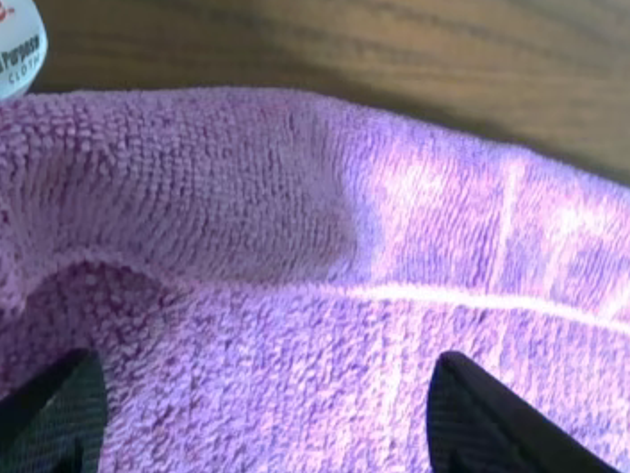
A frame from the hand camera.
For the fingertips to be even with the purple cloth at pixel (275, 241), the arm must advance 0.9 in.
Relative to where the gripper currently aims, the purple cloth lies 0.1 in right and 0.5 in up.
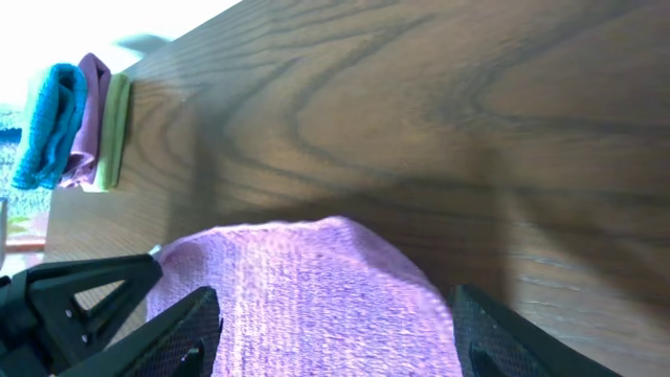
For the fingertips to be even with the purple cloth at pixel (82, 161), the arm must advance 11.8 in.
